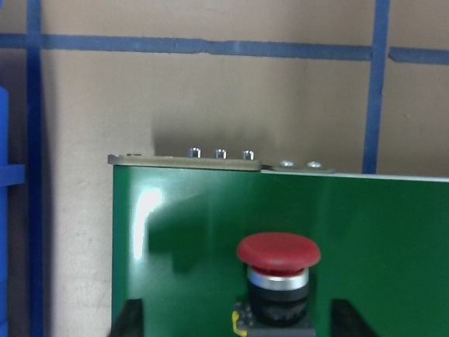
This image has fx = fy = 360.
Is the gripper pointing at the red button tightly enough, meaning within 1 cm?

No.

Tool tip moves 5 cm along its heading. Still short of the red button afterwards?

No.

